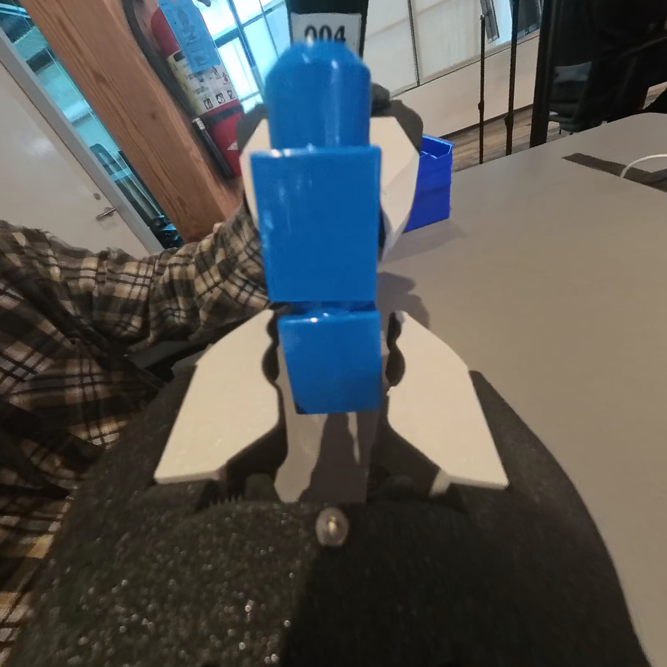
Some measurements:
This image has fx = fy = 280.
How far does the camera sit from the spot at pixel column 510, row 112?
154.1 cm

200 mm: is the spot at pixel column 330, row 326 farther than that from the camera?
no

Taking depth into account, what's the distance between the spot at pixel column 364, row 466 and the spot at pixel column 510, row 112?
210.4 cm

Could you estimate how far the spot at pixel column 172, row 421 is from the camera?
7.2 cm

